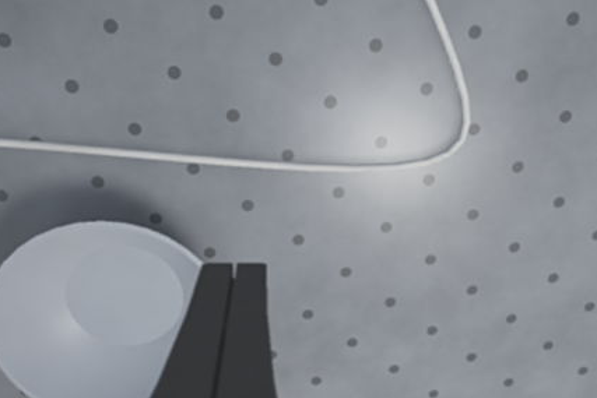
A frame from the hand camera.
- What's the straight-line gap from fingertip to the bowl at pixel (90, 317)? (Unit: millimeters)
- Approximately 242mm.
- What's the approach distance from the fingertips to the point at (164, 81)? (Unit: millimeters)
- 177mm.
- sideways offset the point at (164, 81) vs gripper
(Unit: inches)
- It comes to 2.1in left.
